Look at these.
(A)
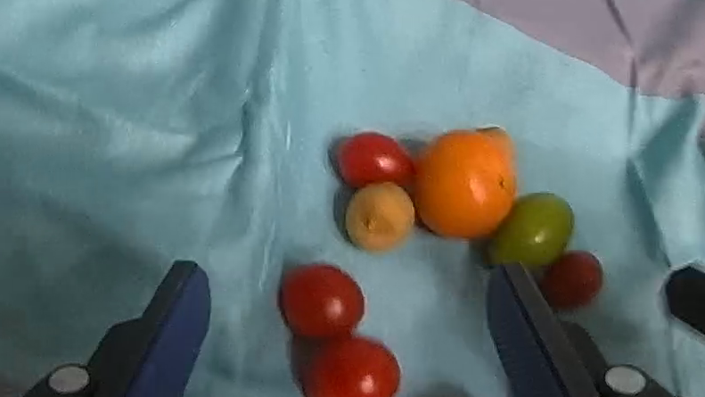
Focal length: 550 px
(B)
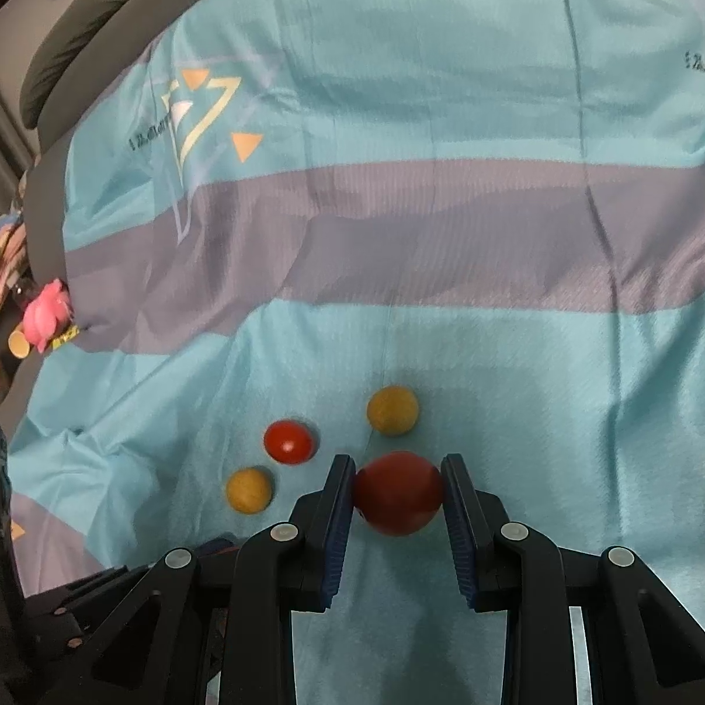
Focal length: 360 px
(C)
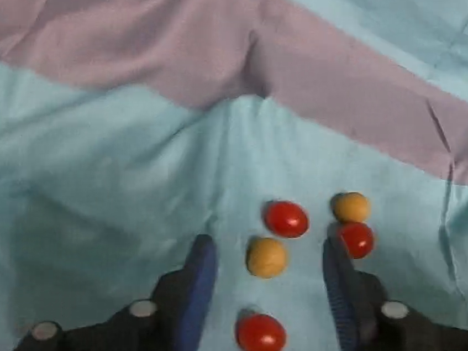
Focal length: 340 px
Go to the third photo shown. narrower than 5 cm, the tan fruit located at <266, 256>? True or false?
true
